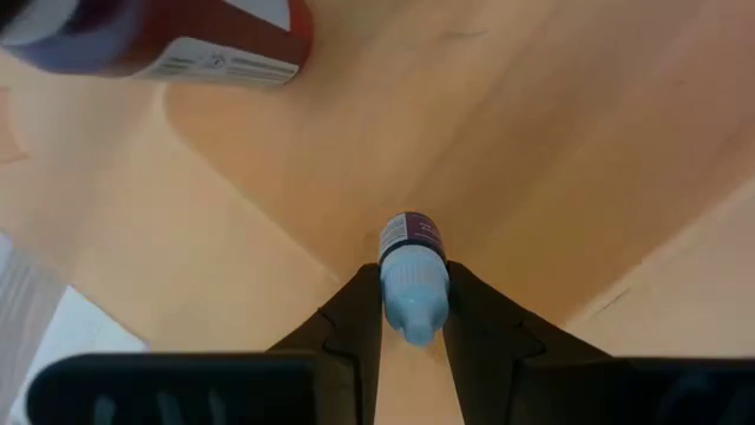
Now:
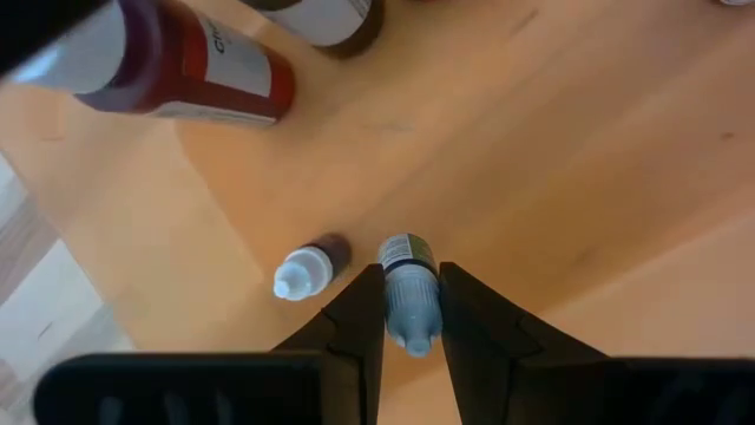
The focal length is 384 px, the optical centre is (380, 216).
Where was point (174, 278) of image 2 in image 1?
[215, 299]
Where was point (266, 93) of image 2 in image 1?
[286, 26]
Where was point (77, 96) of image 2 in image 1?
[16, 50]
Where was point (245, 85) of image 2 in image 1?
[264, 11]
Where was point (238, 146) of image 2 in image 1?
[254, 119]
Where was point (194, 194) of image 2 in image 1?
[213, 193]
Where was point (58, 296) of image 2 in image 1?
hidden
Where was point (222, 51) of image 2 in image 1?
out of view
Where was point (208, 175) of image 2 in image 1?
[224, 165]
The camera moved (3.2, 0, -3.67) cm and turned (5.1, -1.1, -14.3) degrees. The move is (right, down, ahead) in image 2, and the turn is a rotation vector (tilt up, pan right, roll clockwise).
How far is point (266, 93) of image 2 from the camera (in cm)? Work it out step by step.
Match in image 1: (286, 26)
Lens distortion: small
With the camera's turn undone = (286, 26) rotated by (-5.1, 1.1, 14.3) degrees = (341, 52)
Disparity in x = 341 - 266 = 75 px
Pixels from centre = 341 - 380 = -39 px
Depth = (focal length * move right - pixels from centre * move ahead) / disparity = (384 * 3.2 - (-39) * (-3.67)) / 75 = (1228.8 - 143.13) / 75 = 1085.67 / 75 = 14.5 cm
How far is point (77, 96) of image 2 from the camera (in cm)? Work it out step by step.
Match in image 1: (16, 50)
Lens distortion: small
With the camera's turn undone = (16, 50) rotated by (-5.1, 1.1, 14.3) degrees = (89, 13)
Disparity in y = 13 - 96 = -83 px
Pixels from centre = 13 - 216 = -203 px
Depth = (focal length * move down - pixels from centre * move ahead) / disparity = (384 * 0 - (-203) * (-3.67)) / (-83) = (0 - 745.01) / (-83) = -745.01 / (-83) = 9.0 cm
